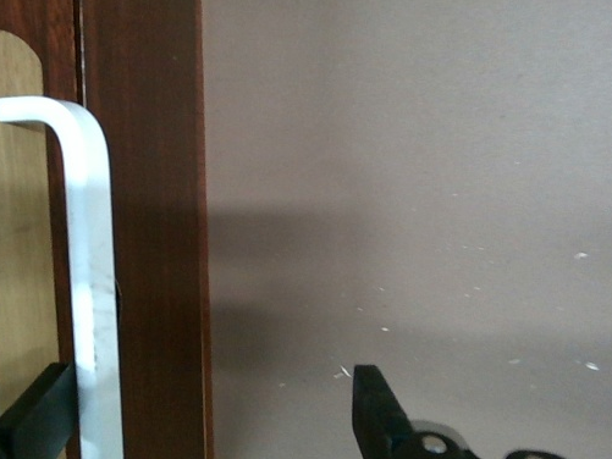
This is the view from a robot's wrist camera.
sideways alignment to the white handle @ x=77, y=131: left: 1.4 in
